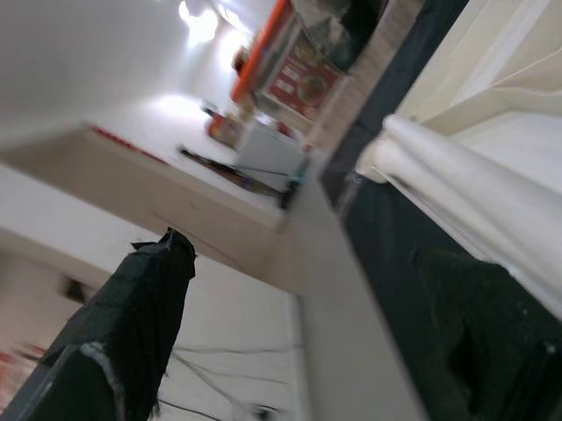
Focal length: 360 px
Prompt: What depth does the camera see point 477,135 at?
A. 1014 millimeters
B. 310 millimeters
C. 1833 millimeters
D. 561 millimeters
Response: B

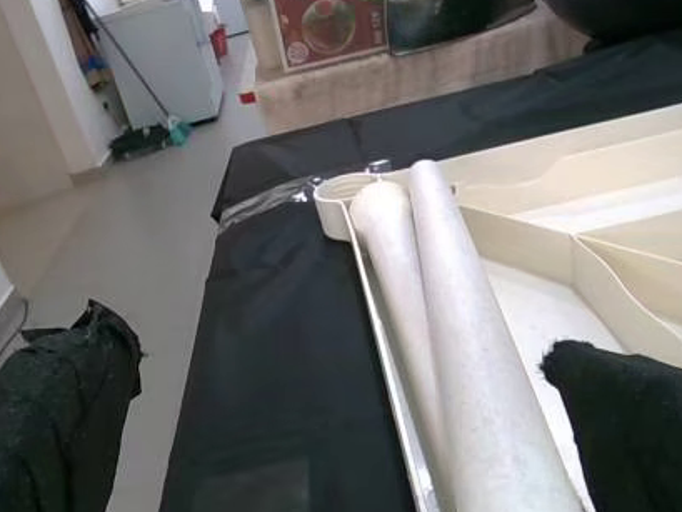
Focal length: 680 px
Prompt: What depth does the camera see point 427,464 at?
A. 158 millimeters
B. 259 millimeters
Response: B

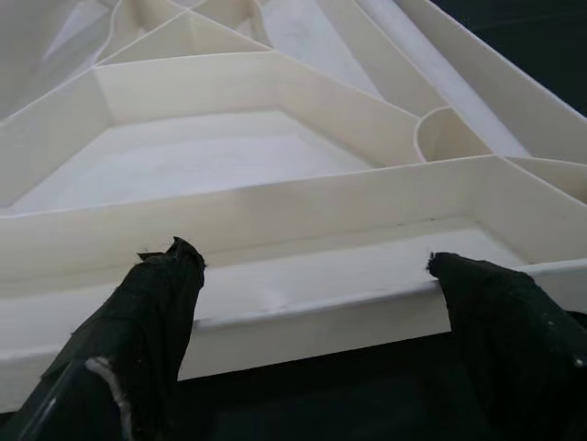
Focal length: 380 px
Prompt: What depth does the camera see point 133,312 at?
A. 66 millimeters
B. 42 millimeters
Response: A

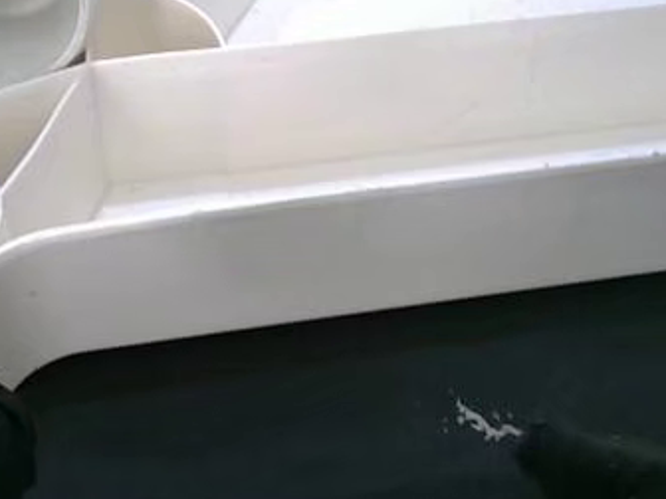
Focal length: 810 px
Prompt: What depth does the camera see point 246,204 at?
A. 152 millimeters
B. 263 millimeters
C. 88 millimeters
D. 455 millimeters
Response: A

